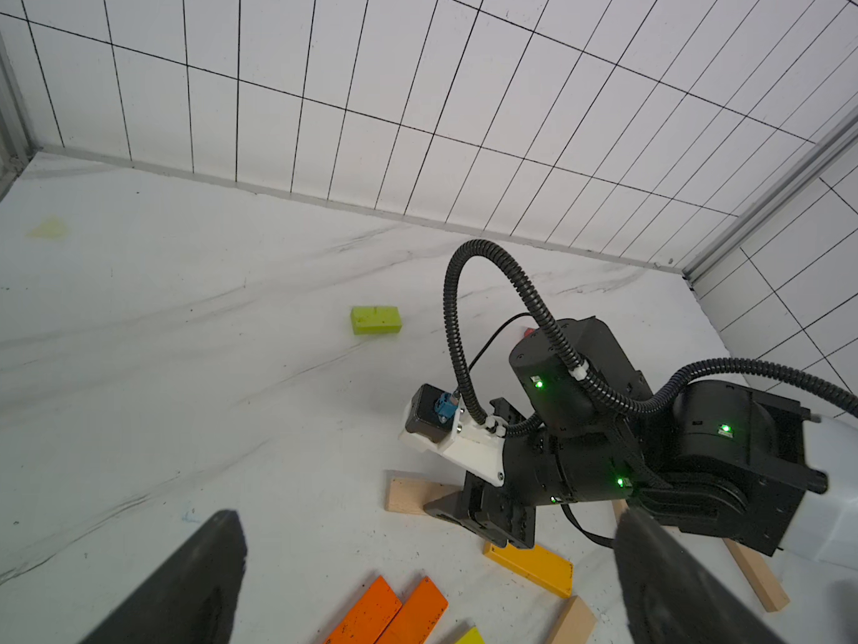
From the fingertips, the distance to the green block comes to 42.7 cm.
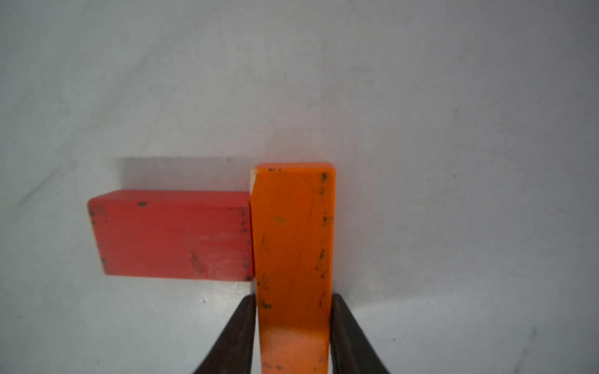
From the fingertips, the distance to the orange block near column 291, row 233 comes to 4.3 cm.
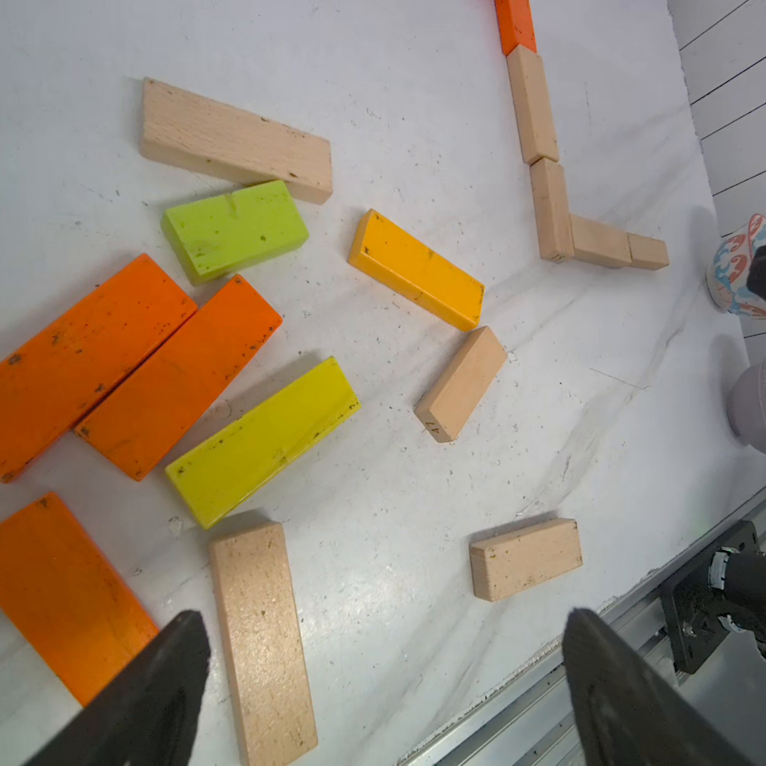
From the fingertips, the distance to the plain wooden block comes to 10.7 cm.
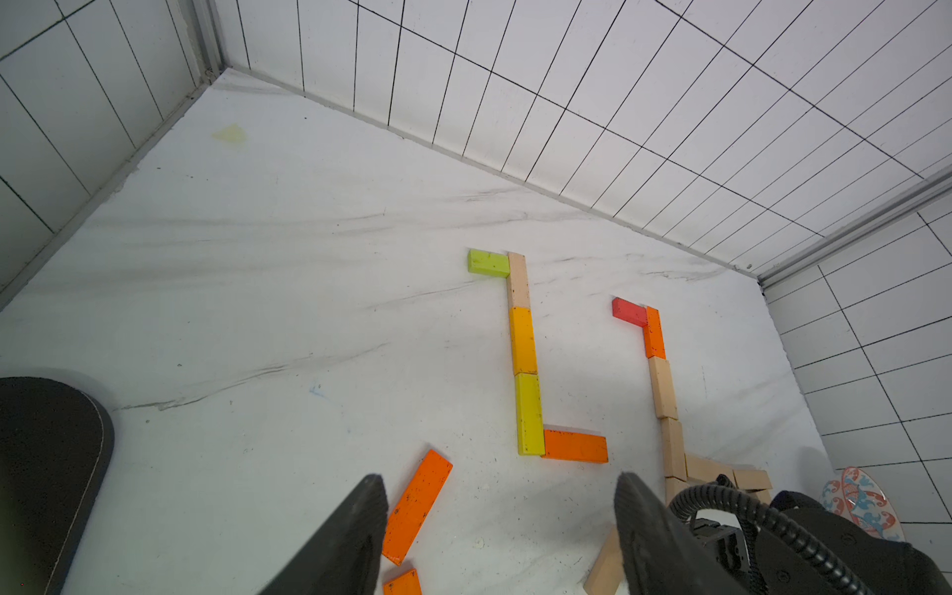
From the fingertips, the distance to the lime block comes to 39.4 cm.
